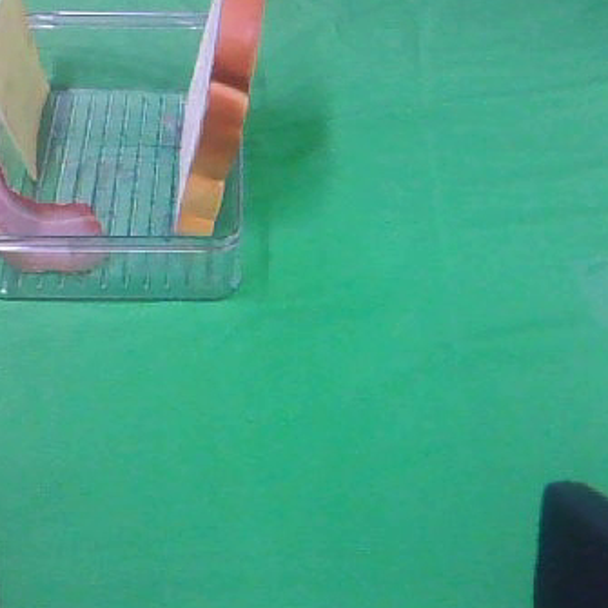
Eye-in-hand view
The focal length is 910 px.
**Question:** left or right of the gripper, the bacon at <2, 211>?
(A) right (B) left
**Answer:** B

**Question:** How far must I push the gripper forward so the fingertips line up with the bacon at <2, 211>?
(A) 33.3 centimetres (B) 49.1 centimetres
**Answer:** A

